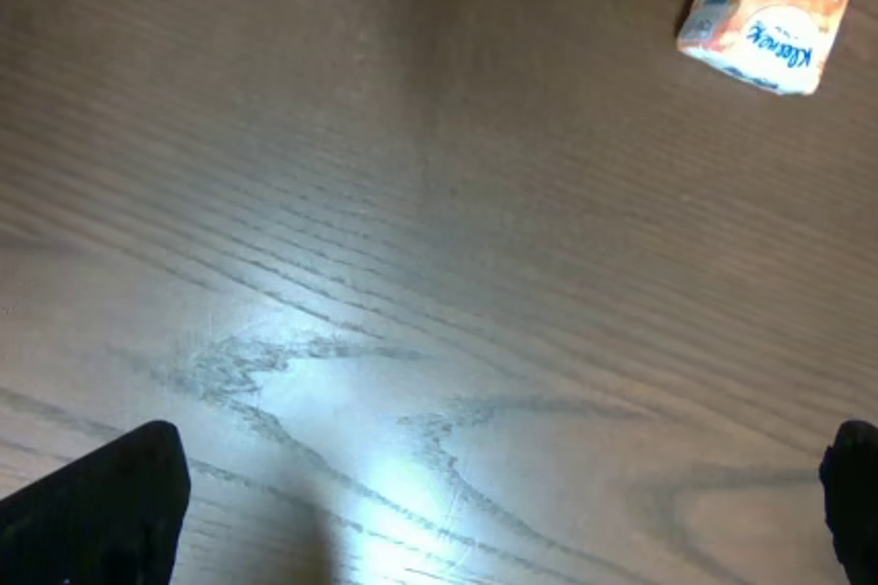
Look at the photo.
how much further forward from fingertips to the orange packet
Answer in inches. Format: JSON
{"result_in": 7.4}
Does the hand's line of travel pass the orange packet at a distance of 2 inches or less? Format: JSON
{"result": false}
